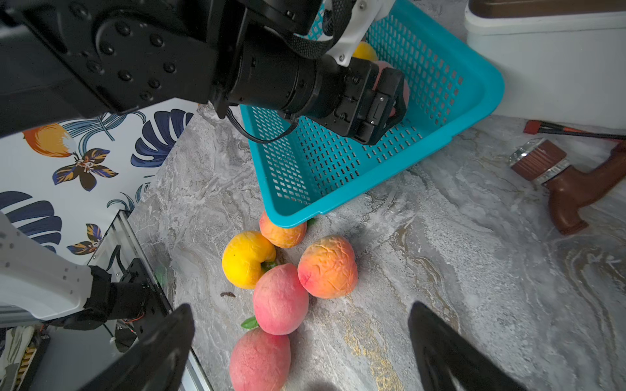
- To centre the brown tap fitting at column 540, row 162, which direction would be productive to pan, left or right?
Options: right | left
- right
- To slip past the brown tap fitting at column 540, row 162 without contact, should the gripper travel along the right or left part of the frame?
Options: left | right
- left
